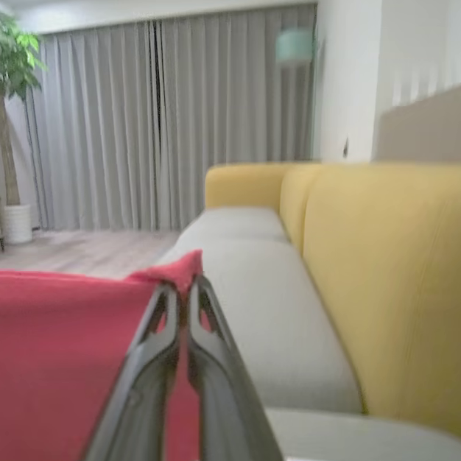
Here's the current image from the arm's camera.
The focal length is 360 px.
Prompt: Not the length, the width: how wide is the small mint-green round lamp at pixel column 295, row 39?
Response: 28.2 cm

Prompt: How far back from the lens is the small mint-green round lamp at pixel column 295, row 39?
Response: 272.4 cm

